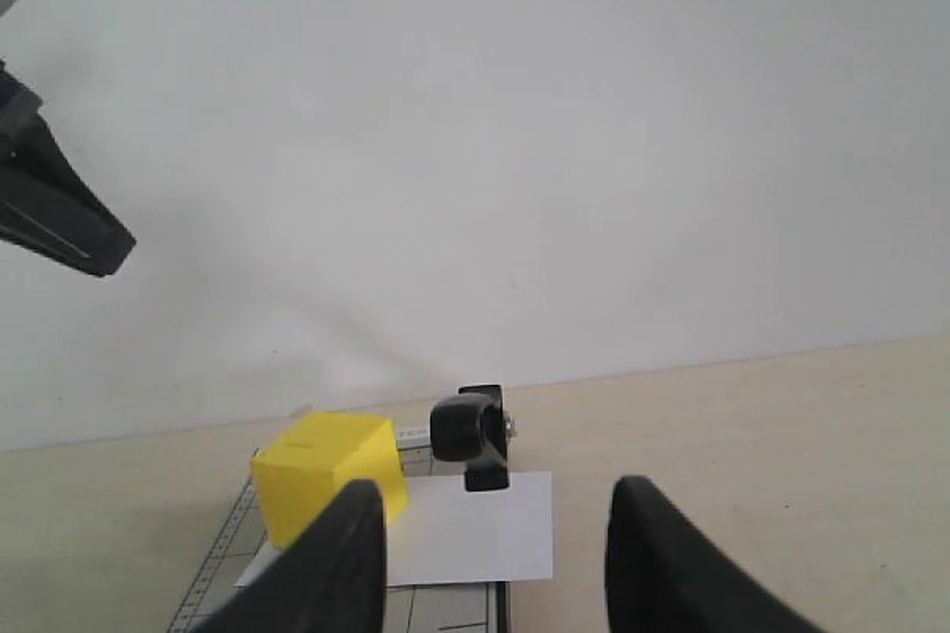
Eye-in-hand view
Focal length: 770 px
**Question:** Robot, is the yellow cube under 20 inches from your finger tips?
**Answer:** Yes.

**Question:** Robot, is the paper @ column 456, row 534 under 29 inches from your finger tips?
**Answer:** Yes.

